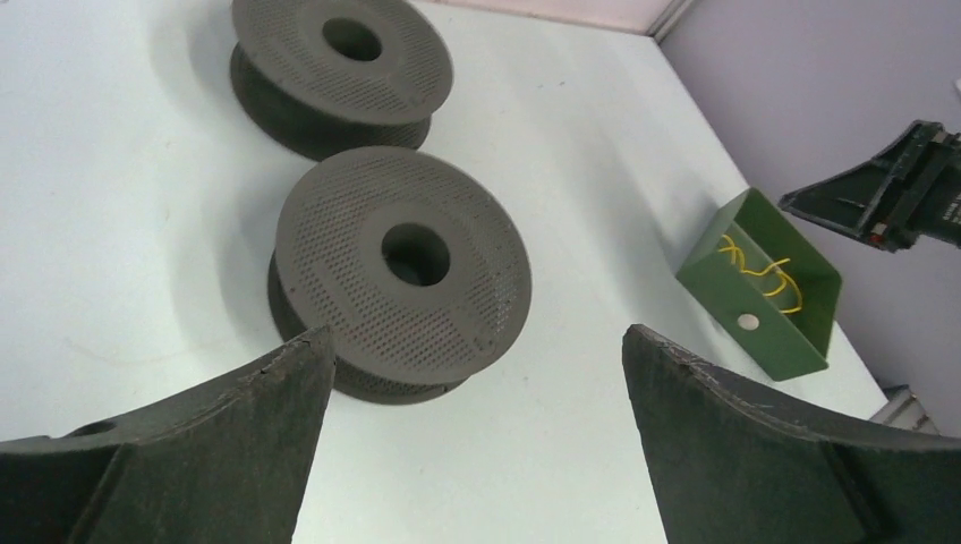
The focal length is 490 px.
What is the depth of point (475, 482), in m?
0.38
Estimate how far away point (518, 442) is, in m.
0.41
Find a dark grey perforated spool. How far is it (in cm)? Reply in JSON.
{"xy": [408, 339], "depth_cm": 33.2}
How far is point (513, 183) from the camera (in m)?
0.55
